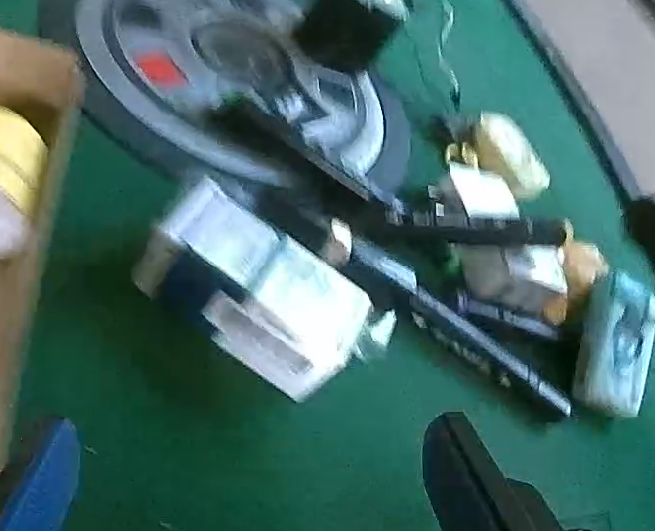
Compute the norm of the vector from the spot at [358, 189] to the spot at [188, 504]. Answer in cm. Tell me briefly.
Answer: Best guess: 16.8 centimetres.
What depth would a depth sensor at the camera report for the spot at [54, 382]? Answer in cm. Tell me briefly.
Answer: Estimated at 17.7 centimetres.
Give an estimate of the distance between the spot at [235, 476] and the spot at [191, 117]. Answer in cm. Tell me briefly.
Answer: It comes to 16.8 centimetres.
